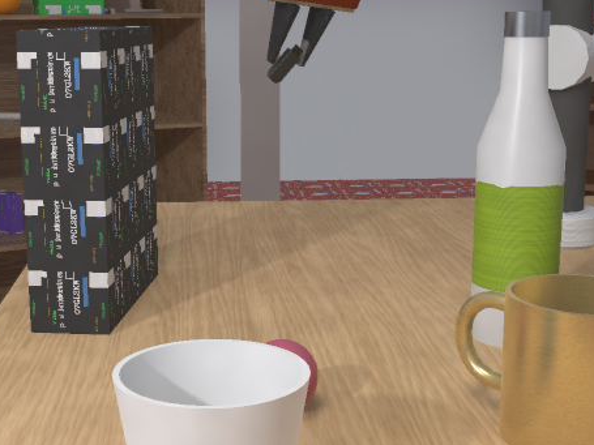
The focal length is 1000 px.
- Is the bottle at <517, 174> out past 40 centimeters from the camera? Return a boolean.
- True
- The surface at <119, 24> is further than the mug at <576, 368> by how much (centimeters)?
- 163.4 centimeters.
- how far apart the box at <88, 174> and the mug at <576, 368>
(Unit: centimeters)
- 36.3 centimeters.
- depth of the box at <88, 174>
(Unit: centimeters)
- 70.8 centimeters.
